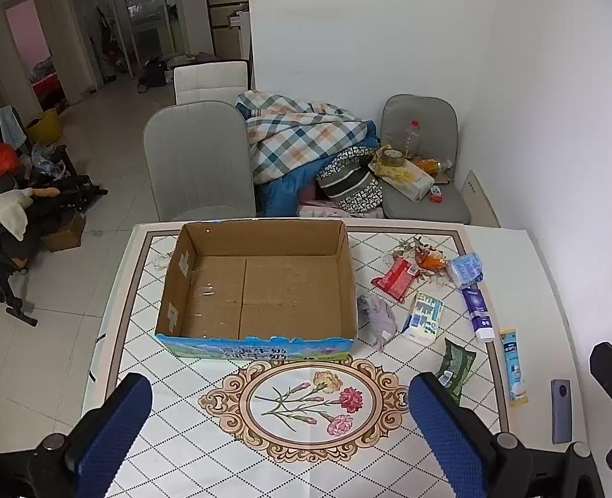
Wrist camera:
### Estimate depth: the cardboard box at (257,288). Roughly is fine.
62 cm

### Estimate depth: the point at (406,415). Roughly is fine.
48 cm

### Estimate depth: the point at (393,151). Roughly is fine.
127 cm

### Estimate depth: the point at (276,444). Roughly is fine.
44 cm

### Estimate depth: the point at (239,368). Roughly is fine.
52 cm

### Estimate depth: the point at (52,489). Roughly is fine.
4 cm

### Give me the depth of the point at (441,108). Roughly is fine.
121 cm

